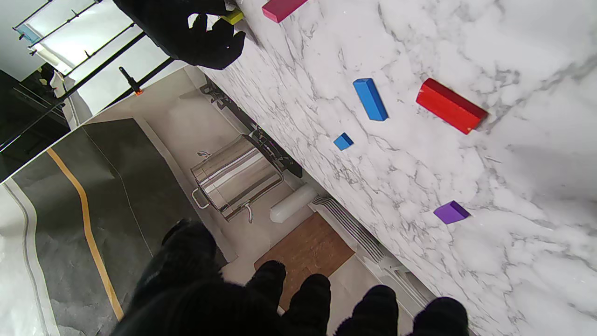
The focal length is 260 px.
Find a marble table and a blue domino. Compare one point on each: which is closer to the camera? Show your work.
Marble table: pixel (513, 56), depth ≈ 12.4 cm
Blue domino: pixel (371, 99), depth ≈ 23.7 cm
Compare the depths: 12.4 < 23.7
Answer: marble table
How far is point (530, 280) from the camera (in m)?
0.24
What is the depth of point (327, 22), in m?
0.22
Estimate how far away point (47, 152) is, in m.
1.00
